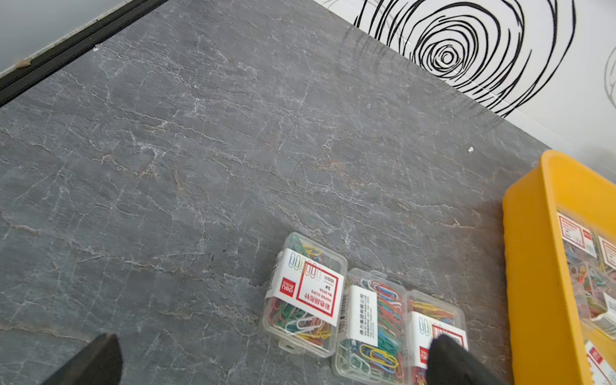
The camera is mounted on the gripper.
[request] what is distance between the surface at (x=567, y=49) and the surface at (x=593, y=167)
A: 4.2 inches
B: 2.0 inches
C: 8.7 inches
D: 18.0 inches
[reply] C
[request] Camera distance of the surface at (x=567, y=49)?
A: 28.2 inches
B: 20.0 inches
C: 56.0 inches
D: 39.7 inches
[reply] B
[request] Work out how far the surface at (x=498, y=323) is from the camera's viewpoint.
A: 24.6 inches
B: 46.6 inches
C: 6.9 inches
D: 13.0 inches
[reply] D
